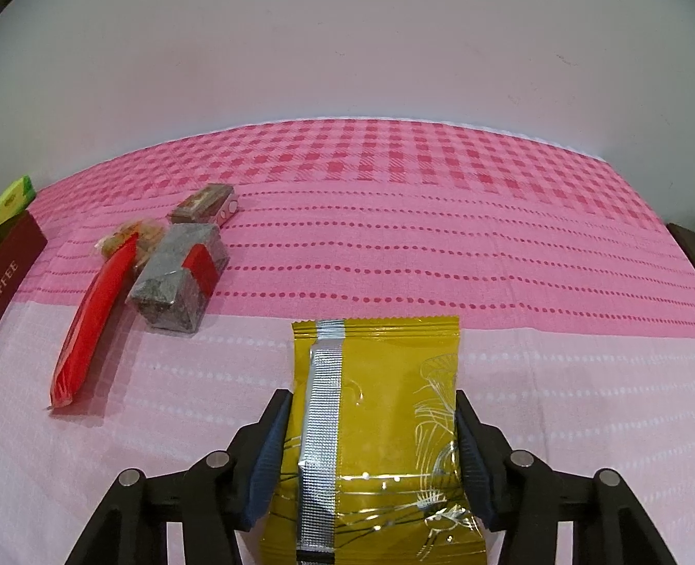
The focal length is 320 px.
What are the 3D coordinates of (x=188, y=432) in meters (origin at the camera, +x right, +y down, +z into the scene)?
(-0.069, 0.062, 0.113)

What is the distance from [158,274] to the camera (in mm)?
142

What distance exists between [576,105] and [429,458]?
0.439 meters

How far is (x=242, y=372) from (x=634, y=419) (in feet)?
0.631

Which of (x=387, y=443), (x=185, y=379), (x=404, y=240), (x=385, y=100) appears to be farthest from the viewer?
(x=385, y=100)

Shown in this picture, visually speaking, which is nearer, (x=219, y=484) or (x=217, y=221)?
(x=219, y=484)

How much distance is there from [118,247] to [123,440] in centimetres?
12.9

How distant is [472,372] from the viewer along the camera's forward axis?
0.126 m

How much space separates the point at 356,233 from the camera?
7.59 inches

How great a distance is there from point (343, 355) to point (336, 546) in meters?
0.067

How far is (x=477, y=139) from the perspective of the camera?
0.308m

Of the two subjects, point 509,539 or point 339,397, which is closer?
point 509,539

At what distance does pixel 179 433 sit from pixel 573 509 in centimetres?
14.5

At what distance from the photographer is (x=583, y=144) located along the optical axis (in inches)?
12.48

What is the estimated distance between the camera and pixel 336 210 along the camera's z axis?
0.211m

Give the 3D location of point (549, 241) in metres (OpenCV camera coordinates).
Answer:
(0.136, -0.031, 0.186)

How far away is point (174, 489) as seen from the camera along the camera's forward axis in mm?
61

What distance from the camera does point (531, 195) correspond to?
0.228 m

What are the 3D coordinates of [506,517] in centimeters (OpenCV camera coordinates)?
(3.6, 5.4, 5.2)

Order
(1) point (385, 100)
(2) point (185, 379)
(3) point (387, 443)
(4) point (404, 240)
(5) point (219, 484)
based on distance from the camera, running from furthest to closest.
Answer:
(1) point (385, 100)
(4) point (404, 240)
(2) point (185, 379)
(3) point (387, 443)
(5) point (219, 484)

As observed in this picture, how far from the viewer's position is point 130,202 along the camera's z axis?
0.261 metres

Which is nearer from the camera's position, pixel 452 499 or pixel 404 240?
pixel 452 499

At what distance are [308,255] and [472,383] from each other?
112mm
